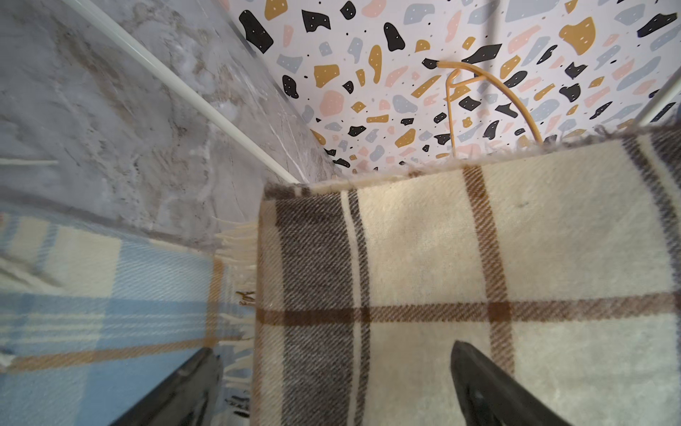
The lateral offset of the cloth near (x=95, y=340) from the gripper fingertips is 15 cm left.
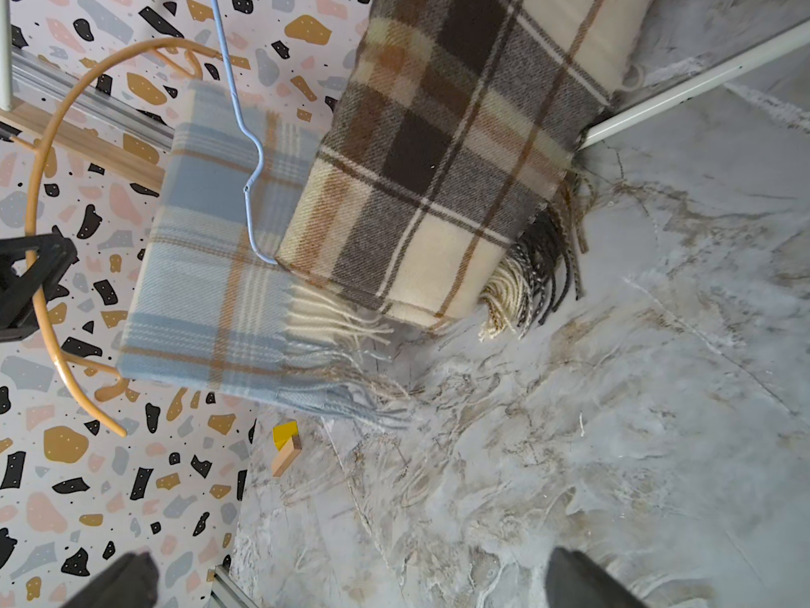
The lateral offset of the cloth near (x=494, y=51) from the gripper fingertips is 10 cm right.
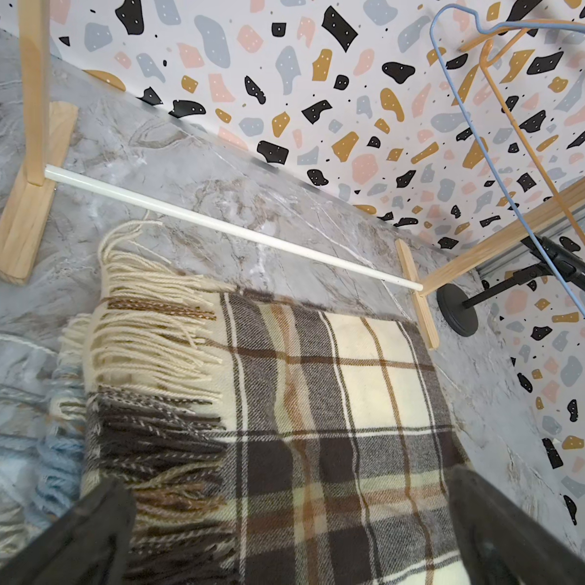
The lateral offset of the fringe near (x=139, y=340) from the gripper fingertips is 12 cm left.
